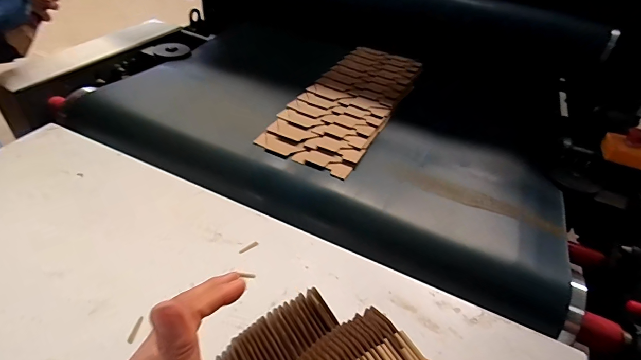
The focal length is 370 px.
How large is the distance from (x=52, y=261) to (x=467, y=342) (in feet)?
1.908

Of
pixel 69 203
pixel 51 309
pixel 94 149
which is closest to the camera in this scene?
pixel 51 309

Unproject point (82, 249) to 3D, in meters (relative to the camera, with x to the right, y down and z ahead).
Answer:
(-0.351, 0.103, 0.545)

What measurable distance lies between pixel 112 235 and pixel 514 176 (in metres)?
0.717

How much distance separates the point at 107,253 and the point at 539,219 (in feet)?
2.322

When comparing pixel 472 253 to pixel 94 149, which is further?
pixel 94 149

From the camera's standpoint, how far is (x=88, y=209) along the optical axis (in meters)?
0.598

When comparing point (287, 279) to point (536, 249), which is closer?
point (287, 279)

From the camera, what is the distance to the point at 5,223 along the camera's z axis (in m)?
0.553

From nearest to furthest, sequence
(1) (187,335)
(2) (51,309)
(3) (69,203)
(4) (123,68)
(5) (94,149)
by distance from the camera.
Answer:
(1) (187,335), (2) (51,309), (3) (69,203), (5) (94,149), (4) (123,68)

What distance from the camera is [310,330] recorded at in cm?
35.3

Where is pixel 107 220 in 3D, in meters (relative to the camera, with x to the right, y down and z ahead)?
(-0.339, 0.065, 0.589)

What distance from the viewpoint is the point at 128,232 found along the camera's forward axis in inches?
22.71

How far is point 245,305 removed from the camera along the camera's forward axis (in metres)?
0.494

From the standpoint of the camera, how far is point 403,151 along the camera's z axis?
736mm

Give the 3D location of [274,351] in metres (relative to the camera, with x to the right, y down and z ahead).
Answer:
(-0.042, 0.157, 0.338)

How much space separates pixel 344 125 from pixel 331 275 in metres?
0.354

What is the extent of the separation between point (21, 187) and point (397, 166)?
64.5 cm

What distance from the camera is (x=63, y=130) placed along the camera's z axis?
73.4 cm

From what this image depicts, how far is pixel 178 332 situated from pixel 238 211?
41.3 cm

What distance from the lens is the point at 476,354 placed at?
0.473m

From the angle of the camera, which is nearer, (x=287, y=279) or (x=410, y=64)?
(x=287, y=279)

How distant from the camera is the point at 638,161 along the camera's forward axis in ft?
2.457
